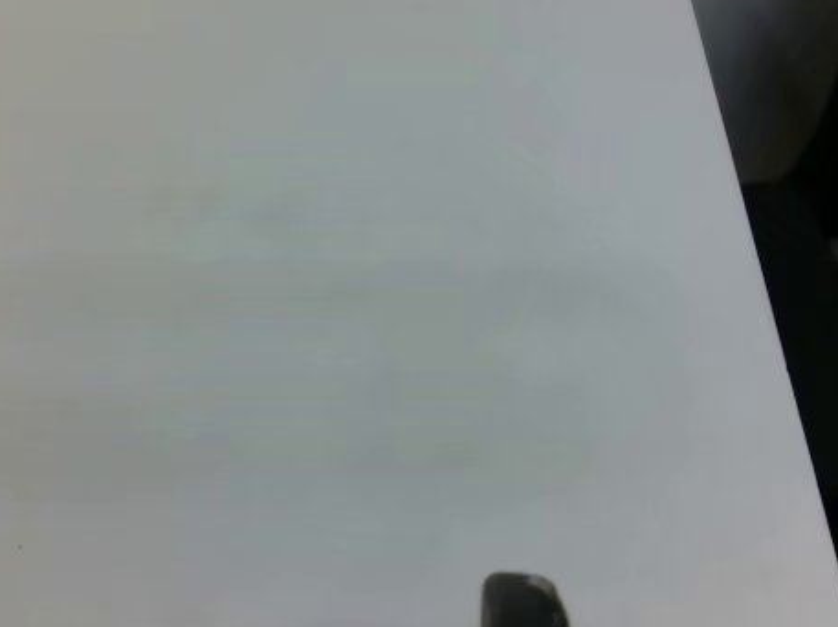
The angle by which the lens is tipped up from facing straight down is 31 deg.
